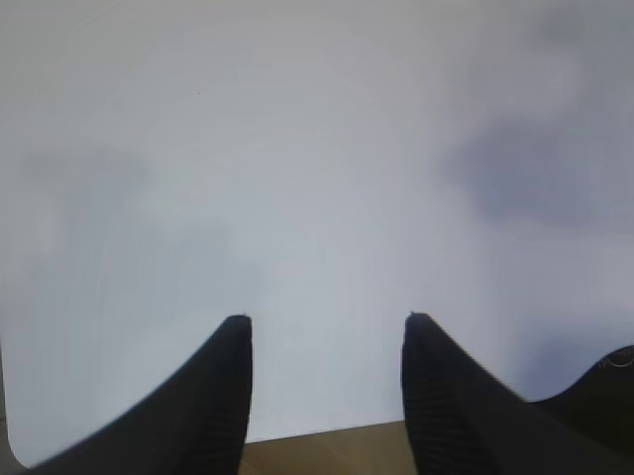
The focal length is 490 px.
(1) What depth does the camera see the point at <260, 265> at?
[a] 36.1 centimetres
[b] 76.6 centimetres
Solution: [a]
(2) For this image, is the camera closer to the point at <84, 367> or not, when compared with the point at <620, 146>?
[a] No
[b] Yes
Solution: [a]
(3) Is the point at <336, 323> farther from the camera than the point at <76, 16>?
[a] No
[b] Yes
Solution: [a]
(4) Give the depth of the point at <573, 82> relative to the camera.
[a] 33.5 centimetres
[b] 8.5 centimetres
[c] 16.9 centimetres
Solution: [a]
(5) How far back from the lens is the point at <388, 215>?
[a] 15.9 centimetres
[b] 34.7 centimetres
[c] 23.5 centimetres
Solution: [b]
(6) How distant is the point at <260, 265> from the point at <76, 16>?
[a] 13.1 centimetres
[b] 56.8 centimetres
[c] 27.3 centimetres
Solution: [c]
